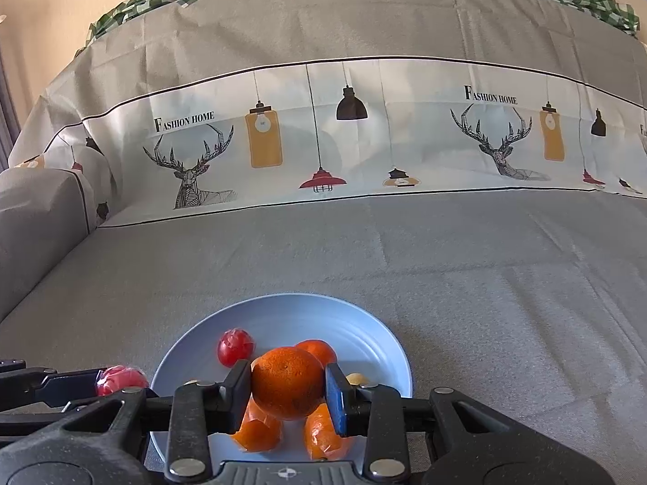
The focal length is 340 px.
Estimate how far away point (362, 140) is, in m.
0.57
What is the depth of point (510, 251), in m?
0.35
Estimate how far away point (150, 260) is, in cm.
46.5
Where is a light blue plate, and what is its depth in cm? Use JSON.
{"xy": [287, 318], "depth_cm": 31.2}
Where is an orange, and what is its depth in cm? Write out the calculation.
Pixel: (287, 377)
Opposite edges: (287, 347), (287, 420)
Size in pixels = 420 − 347 = 73 px
True size ≈ 2.9 cm
Depth = focal length × true size ÷ size in pixels = 340 × 2.9 ÷ 73 = 13.5 cm
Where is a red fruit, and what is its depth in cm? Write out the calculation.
Pixel: (237, 346)
Opposite edges: (217, 354), (252, 339)
Size in pixels = √((252 − 217)² + (354 − 339)²) = 38 px
True size ≈ 3.3 cm
Depth = focal length × true size ÷ size in pixels = 340 × 3.3 ÷ 38 = 29.5 cm
